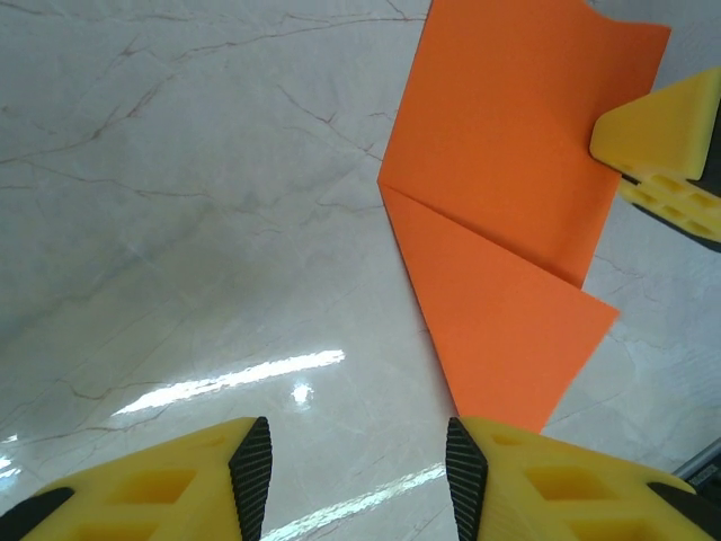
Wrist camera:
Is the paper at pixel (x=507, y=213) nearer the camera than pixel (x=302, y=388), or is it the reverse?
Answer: pixel (x=302, y=388)
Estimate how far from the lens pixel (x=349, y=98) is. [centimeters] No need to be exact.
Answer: 12 cm
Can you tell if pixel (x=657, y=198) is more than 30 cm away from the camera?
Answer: nope
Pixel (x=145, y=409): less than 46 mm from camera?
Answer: nope
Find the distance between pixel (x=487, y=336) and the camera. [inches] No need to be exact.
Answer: 7 in
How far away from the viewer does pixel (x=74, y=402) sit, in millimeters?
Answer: 100 mm
